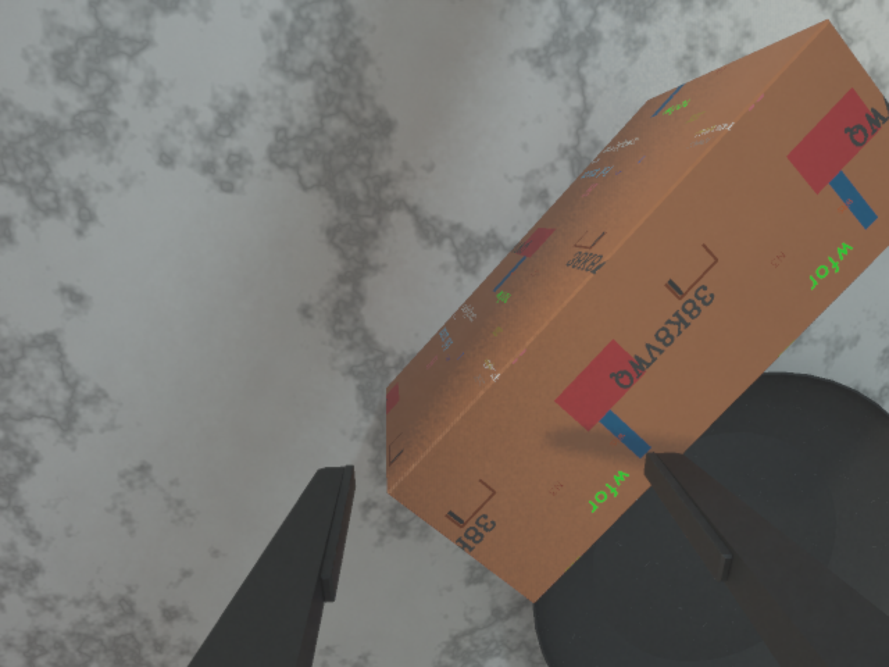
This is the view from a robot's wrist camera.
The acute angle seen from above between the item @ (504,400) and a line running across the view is 48°.
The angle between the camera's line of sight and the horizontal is 76°.
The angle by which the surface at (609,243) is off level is 89°.
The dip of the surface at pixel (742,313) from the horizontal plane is 0°.
